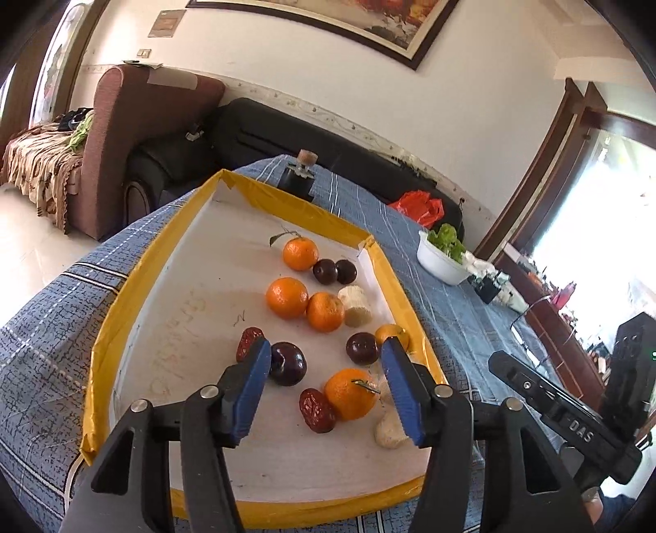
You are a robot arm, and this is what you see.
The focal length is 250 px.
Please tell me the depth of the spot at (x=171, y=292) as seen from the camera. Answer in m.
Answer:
0.164 m.
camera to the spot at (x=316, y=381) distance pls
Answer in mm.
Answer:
174 mm.
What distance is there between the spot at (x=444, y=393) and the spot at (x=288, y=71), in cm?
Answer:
192.9 cm.
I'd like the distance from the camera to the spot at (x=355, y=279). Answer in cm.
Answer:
31.8 cm.
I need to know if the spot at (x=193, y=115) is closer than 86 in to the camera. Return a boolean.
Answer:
True
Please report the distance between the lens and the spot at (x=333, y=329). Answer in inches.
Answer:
8.3 in.
